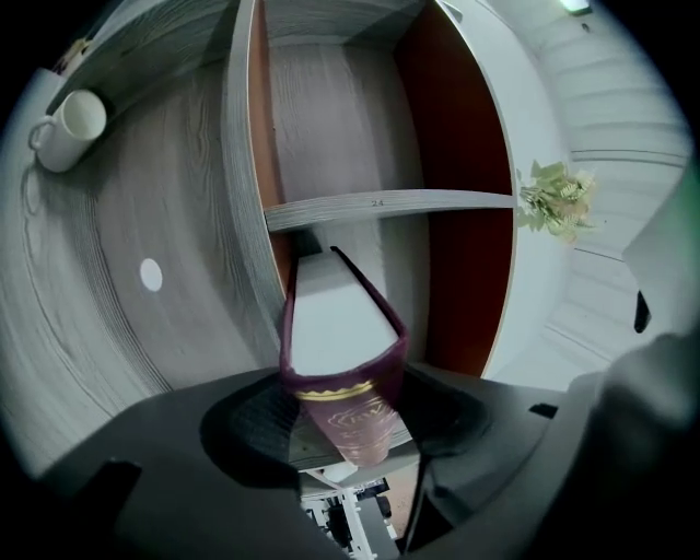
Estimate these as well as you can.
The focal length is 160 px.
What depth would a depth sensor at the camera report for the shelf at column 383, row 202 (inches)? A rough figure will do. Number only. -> 3
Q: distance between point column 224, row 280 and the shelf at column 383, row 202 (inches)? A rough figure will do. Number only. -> 8
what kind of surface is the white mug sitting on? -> It's on a grey wood-grain surface.
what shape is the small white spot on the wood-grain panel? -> Round, slightly oval in view
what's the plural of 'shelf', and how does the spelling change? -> The plural is 'shelves', with the f changing to v before adding -es.
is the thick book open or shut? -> The book is shut.
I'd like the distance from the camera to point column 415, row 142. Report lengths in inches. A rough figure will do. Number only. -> 8
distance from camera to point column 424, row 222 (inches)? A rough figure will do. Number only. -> 9
